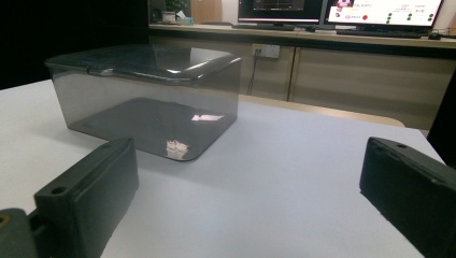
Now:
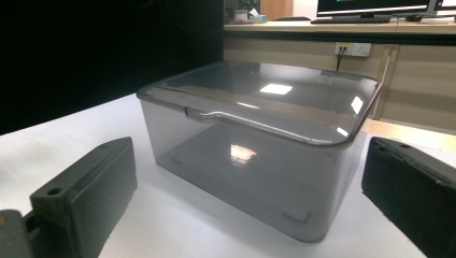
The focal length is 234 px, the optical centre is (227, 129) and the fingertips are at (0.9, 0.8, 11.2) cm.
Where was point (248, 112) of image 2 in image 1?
[134, 67]
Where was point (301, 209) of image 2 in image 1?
[178, 138]
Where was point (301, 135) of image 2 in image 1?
[162, 77]
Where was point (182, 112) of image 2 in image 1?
[85, 73]
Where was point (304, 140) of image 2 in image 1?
[164, 79]
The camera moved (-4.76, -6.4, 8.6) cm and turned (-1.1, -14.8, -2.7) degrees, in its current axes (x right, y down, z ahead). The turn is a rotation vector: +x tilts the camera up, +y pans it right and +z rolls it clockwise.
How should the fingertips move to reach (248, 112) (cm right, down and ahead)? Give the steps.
In image 1: (134, 67)
Lens distortion: small
Without the rotation = (134, 67) rotated by (1.1, 14.8, 2.7) degrees = (201, 64)
Parallax in y = 64 - 112 = -48 px
Pixels from centre = 64 - 129 = -65 px
Depth = (focal length × move down - pixels from centre × move ahead) / parallax = (234 × (-6.4) - (-65) × 8.6) / (-48) = (-1497.6 - (-559)) / (-48) = -938.6 / (-48) = 19.6 cm
Right of the camera = (x - centre x) × depth / focal length = (248 - 227) × 19.6 / 234 = 1.8 cm
Down from the camera = (y - centre y) × depth / focal length = (112 - 129) × 19.6 / 234 = -1.4 cm
Offset = (right, down, depth) - fingertips = (1.8, -1.4, 19.6) - (0.9, 0.8, 11.2) = (0.9, -2.2, 8.4) cm
Would the fingertips close on that exact spot? no
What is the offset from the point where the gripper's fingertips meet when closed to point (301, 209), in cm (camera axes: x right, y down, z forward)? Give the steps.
In image 1: (178, 138)
Lens distortion: small
Without the rotation = (178, 138) rotated by (1.1, 14.8, 2.7) degrees = (239, 132)
Parallax in y = 132 - 209 = -77 px
Pixels from centre = 132 - 129 = 3 px
Depth = (focal length × move down - pixels from centre × move ahead) / parallax = (234 × (-6.4) - 3 × 8.6) / (-77) = (-1497.6 - 25.8) / (-77) = -1523.4 / (-77) = 19.8 cm
Right of the camera = (x - centre x) × depth / focal length = (301 - 227) × 19.8 / 234 = 6.3 cm
Down from the camera = (y - centre y) × depth / focal length = (209 - 129) × 19.8 / 234 = 6.8 cm
Offset = (right, down, depth) - fingertips = (6.3, 6.8, 19.8) - (0.9, 0.8, 11.2) = (5.4, 6.0, 8.6) cm
Would the fingertips close on that exact spot? no
